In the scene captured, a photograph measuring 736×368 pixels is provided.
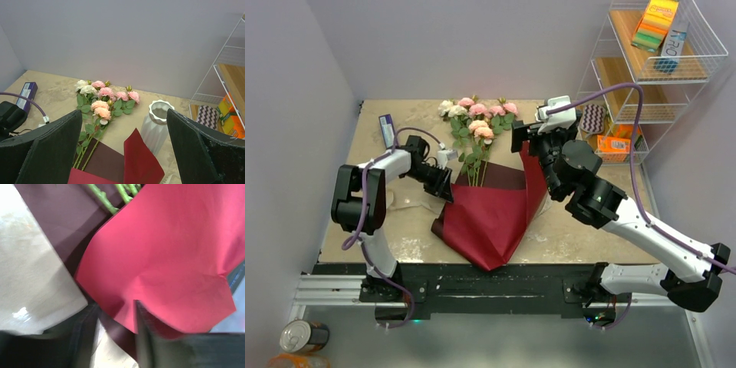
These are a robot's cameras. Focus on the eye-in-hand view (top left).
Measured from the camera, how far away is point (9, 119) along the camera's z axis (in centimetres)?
38.1

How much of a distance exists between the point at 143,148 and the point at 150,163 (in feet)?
0.151

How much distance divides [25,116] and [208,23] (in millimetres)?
650

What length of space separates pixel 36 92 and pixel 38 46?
0.224 metres

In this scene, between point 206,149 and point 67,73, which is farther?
point 67,73

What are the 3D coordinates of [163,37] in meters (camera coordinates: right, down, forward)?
(0.147, -0.216, 0.572)

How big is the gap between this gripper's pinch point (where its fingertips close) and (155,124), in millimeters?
266

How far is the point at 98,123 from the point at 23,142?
51.5 cm

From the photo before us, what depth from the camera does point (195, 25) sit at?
519 millimetres

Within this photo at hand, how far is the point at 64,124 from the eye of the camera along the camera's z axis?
104 mm

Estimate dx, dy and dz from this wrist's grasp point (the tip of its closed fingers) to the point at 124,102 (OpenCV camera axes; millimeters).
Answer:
(-5, 20, 522)

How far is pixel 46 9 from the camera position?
0.595m

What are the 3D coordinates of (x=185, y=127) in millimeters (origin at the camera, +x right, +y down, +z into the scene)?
(41, 23, 103)

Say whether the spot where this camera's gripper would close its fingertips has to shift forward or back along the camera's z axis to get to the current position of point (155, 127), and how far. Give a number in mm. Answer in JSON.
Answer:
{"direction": "forward", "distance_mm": 250}

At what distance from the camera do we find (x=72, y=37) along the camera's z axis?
65.5 centimetres

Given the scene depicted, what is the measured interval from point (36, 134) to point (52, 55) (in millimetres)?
765

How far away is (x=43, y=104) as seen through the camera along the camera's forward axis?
0.684 metres

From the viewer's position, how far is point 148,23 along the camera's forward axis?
54.9 cm

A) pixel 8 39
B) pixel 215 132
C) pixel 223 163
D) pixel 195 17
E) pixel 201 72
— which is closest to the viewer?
pixel 223 163

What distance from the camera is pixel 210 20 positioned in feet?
1.641

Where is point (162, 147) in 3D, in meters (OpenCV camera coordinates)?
(0.139, 0.203, 0.571)

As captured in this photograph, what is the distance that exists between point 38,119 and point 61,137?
2.045ft

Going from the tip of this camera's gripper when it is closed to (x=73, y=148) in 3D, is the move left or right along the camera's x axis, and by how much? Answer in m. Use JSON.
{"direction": "left", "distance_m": 0.042}

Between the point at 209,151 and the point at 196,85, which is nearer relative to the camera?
the point at 209,151

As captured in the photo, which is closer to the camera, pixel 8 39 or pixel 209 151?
pixel 209 151

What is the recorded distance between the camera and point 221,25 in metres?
0.505

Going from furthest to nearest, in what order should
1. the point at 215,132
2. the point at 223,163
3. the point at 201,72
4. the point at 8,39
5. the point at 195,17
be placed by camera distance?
the point at 8,39, the point at 201,72, the point at 195,17, the point at 215,132, the point at 223,163
